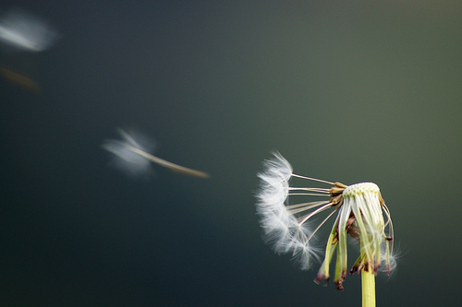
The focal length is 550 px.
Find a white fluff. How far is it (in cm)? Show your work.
Position in the image: (280, 215)
Endpoints: (265, 160), (302, 268)
Size in pixels = sqrt((302 - 265)^2 + (268 - 160)^2) = 114 px
Actual size ≈ 2.0 cm
Distance from the camera = focal length * actual size / size in pixels = 550 * 2.0 / 114 = 9.6 cm
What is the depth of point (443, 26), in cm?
13.2
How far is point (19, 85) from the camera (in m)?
0.119
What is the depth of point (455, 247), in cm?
12.6
